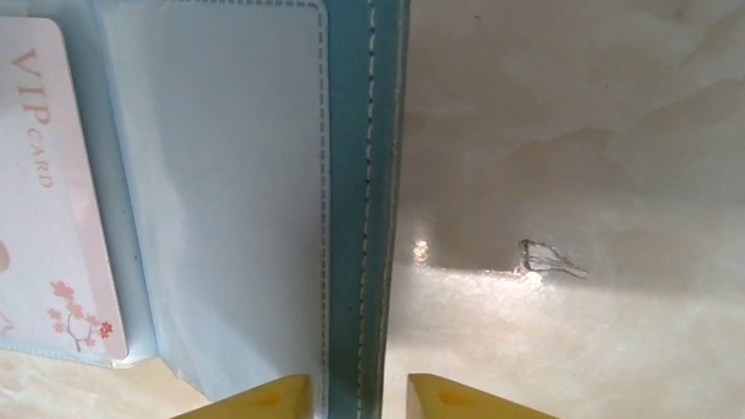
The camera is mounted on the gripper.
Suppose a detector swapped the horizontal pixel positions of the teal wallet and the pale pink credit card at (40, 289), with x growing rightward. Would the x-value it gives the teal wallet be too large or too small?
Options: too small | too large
too small
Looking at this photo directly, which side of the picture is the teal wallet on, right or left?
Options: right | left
left
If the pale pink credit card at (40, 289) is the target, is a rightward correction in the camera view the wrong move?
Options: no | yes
yes
